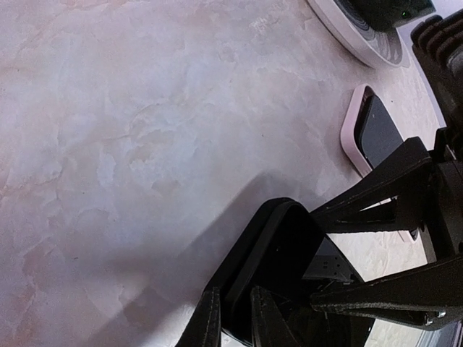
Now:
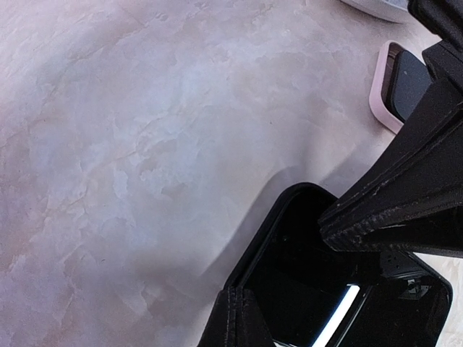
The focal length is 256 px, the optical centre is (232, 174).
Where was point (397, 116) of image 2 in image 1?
[363, 154]
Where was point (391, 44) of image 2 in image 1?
[366, 87]
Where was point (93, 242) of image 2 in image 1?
[65, 236]
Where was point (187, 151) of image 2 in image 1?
[184, 147]
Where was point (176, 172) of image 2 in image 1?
[170, 167]
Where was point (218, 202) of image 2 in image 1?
[208, 205]
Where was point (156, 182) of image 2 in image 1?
[148, 175]
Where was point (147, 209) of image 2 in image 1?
[135, 204]
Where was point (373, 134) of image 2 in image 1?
[338, 163]
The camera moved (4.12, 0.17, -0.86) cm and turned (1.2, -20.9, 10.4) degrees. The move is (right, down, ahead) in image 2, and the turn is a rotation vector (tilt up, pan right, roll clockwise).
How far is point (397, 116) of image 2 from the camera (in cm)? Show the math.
Match in image 1: (363, 154)
Lens distortion: too large to triangulate
Depth by eye ≈ 13.5 cm
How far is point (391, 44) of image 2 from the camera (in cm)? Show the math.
Match in image 1: (366, 87)
Lens distortion: too large to triangulate
Depth by eye ≈ 15.2 cm
